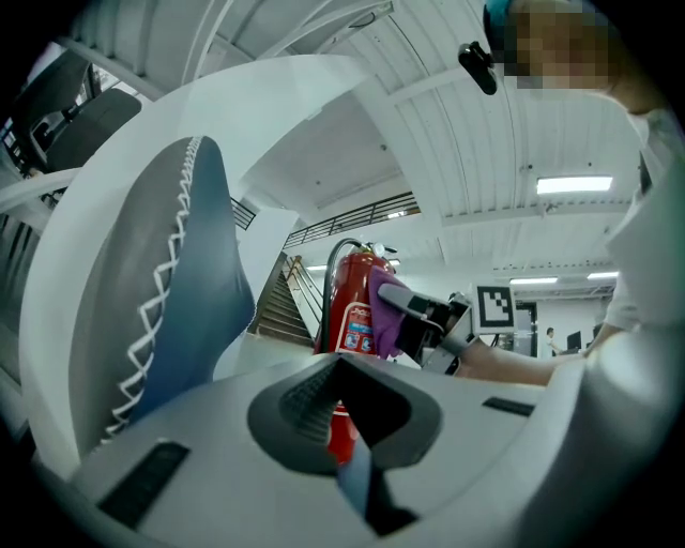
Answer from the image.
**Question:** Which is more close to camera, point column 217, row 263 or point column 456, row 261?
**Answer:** Point column 217, row 263

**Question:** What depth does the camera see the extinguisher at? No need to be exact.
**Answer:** Approx. 0.3 m

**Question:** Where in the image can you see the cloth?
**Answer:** column 382, row 308

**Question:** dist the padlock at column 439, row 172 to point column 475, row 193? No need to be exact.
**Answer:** Not in this picture

